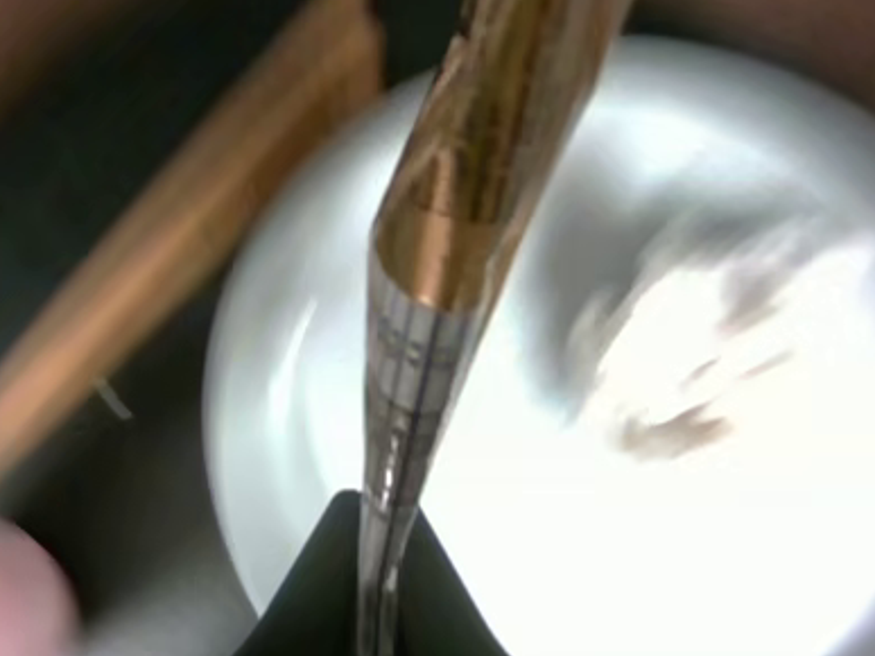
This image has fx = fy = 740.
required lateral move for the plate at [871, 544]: right
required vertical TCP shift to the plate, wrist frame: 46 mm down
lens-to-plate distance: 152 mm
